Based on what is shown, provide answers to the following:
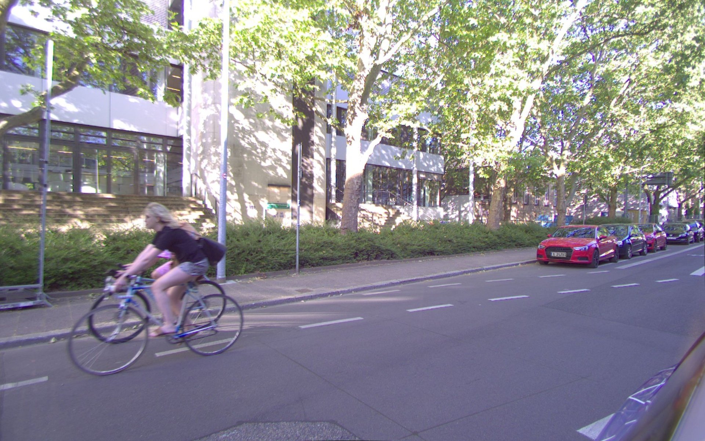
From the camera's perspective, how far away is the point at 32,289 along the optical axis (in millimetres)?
5755

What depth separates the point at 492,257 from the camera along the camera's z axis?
45.5 ft

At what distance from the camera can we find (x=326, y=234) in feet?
35.7

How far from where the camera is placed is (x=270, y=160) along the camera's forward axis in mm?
17786

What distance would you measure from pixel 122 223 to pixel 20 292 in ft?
24.7

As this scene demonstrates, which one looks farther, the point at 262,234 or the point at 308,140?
the point at 308,140

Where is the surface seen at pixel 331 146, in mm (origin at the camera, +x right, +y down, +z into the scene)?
(-968, -3961, 21482)

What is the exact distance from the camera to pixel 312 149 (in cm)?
1938

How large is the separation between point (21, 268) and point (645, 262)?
1784cm

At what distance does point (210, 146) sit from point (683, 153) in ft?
127

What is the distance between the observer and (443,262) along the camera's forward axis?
12017 millimetres

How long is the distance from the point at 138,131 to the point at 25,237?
42.4 ft

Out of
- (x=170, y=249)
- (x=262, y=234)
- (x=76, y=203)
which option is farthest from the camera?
(x=76, y=203)

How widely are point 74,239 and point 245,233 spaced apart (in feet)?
12.8

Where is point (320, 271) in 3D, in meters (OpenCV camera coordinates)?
(-0.72, 1.39, 9.59)

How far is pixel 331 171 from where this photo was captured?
21415 mm

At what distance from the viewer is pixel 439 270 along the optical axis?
10.4 metres

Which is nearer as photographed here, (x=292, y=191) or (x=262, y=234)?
(x=262, y=234)

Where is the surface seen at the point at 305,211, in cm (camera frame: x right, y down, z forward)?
(-220, -25, 1910)

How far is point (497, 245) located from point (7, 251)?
15.8 metres

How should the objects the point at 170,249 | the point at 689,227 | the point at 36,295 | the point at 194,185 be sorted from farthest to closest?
the point at 689,227, the point at 194,185, the point at 36,295, the point at 170,249

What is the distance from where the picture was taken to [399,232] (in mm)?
13468

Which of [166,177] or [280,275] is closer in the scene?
[280,275]
